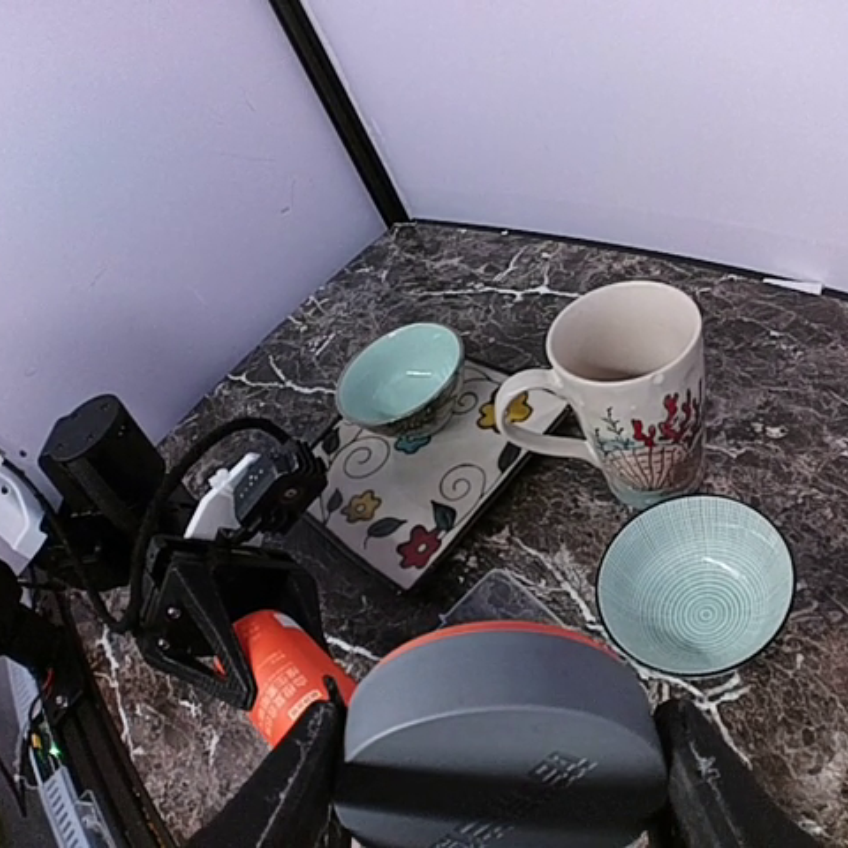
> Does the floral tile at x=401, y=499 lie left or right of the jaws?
left
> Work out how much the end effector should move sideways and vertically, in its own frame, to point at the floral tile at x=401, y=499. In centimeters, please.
8.1 to the left / 18.1 down
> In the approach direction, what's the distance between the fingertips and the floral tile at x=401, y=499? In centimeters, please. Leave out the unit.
35.9
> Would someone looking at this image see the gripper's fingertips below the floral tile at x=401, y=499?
yes
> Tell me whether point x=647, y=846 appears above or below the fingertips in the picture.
below
